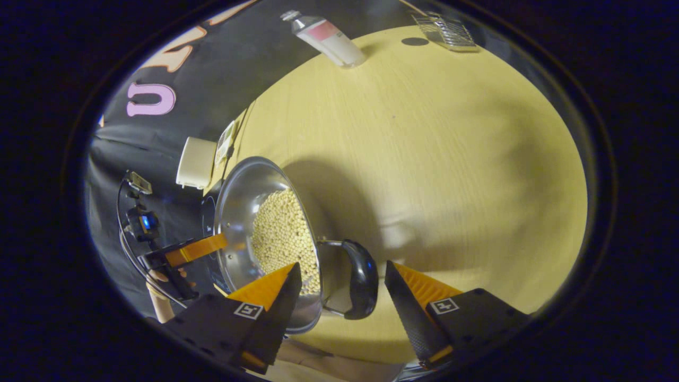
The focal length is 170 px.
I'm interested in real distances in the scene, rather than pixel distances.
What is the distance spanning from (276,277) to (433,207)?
159mm

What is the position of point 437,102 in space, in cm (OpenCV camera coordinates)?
(11.8, -12.8, 15.3)

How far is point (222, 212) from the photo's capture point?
27.1 centimetres

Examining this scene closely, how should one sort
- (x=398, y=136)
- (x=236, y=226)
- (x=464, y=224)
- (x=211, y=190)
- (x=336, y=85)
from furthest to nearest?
(x=211, y=190) → (x=236, y=226) → (x=336, y=85) → (x=398, y=136) → (x=464, y=224)

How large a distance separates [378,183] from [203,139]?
0.80 metres

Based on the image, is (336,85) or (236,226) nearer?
(336,85)

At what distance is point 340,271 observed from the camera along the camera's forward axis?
0.624 ft

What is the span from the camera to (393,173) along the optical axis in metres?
0.18

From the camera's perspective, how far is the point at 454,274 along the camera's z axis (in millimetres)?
127

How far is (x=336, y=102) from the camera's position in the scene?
0.24 m

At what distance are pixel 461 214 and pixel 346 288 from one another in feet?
0.55

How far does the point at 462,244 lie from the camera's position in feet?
0.43

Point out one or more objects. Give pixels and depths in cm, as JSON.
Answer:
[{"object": "pot", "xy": [265, 238], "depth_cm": 28.5}]

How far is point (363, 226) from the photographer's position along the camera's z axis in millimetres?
191

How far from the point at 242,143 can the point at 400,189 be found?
1.507 feet

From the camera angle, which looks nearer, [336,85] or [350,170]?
[350,170]

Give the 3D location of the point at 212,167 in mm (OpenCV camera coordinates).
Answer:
(-560, -136, 584)

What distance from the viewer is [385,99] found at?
19.1 centimetres
